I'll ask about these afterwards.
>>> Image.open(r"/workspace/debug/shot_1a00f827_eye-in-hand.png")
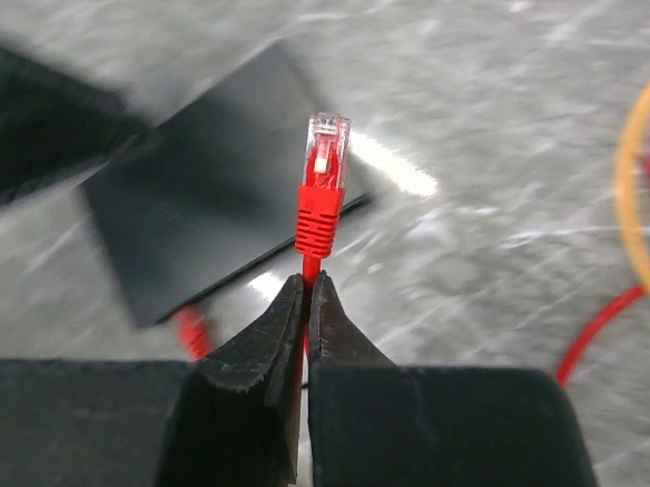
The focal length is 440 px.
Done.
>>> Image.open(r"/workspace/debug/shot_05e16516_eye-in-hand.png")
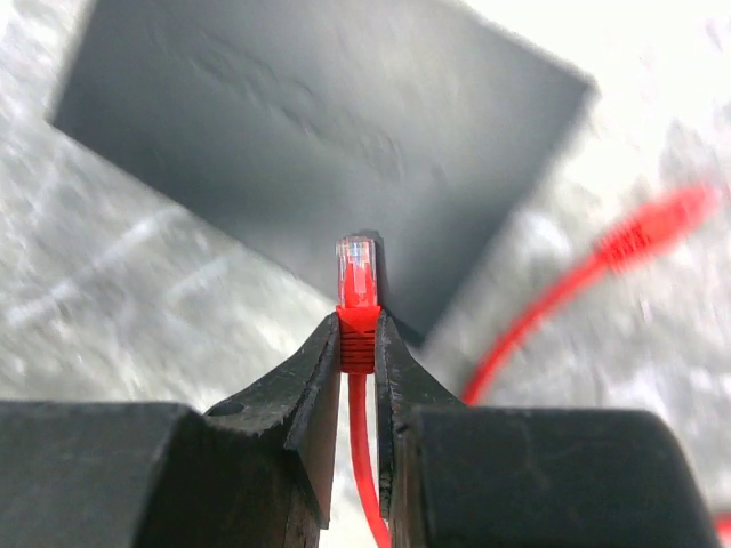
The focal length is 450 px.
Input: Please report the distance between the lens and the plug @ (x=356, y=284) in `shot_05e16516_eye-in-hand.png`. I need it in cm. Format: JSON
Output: {"estimate_cm": 14.1}
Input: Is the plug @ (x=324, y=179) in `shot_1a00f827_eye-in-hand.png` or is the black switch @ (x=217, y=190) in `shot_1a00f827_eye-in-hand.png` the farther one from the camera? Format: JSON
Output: {"estimate": "black switch"}
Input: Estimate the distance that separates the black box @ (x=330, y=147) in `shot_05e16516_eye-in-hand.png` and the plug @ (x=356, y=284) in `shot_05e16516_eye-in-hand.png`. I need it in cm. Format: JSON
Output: {"estimate_cm": 4.5}
